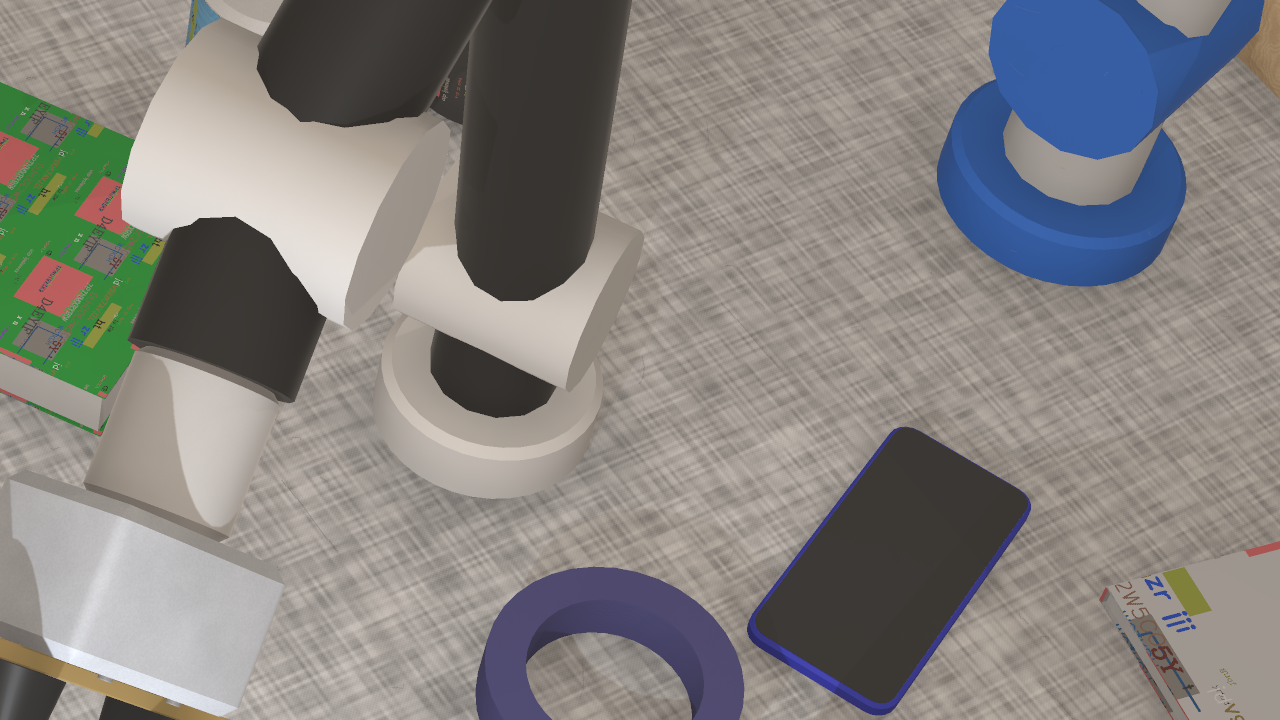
(1) What distance is the phone located at x=889, y=570 from the camera at?
[A] 0.67 m [B] 1.47 m [C] 0.99 m [D] 2.18 m
Solution: [B]
(2) What distance separates point x=1212, y=663 from the camera?
[A] 1.47 m [B] 4.99 m [C] 2.71 m [D] 9.20 m
Solution: [A]
(3) Kindly provide the distance between the phone located at x=889, y=570 and point x=1084, y=58.
[A] 0.26 m [B] 0.42 m
Solution: [A]
(4) Range to point x=949, y=628?
[A] 1.46 m [B] 2.66 m [C] 4.84 m [D] 8.82 m
Solution: [A]
(5) which one closer to camera, point x=423, y=336 or point x=134, y=659?
[A] point x=423, y=336 [B] point x=134, y=659
Solution: [B]
(6) Distance of point x=1084, y=58 from the lens?
[A] 2.81 m [B] 0.83 m [C] 1.53 m [D] 5.18 m
Solution: [C]
